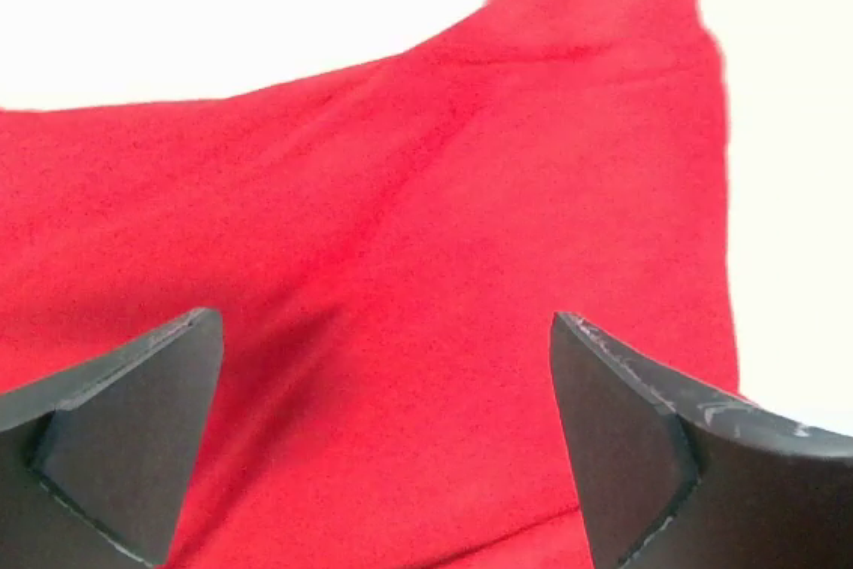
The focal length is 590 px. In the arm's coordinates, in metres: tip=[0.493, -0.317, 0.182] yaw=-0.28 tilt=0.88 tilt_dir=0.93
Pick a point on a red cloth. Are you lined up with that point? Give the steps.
Red cloth: at (387, 191)
Spot straight below the gripper: (271, 265)
Offset right in the picture: about 0.062 m
Offset up in the picture: about 0.038 m
Picture right, in the arm's axes = (cos(yaw), sin(yaw)) = (cos(-0.28), sin(-0.28)) = (0.961, -0.276)
Picture up, in the arm's axes = (-sin(yaw), cos(yaw)) = (0.276, 0.961)
Move = offset right * picture right + offset up * picture up = 0.062 * (0.961, -0.276) + 0.038 * (0.276, 0.961) = (0.070, 0.019) m
Goal = tip + move = (0.493, -0.317) + (0.070, 0.019) = (0.563, -0.298) m
Length of the move = sqrt(0.070^2 + 0.019^2) = 0.073 m
Lined up (within 0.02 m)? 0.073 >= 0.02, so no
